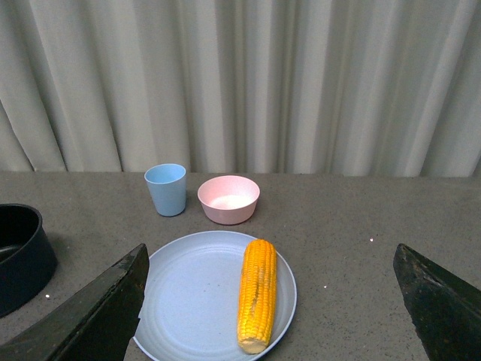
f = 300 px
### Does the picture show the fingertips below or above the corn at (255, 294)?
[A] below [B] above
B

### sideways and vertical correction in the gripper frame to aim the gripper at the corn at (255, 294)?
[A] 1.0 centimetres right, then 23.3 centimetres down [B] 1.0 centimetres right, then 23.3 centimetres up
A

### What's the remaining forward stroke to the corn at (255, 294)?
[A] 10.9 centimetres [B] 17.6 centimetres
B

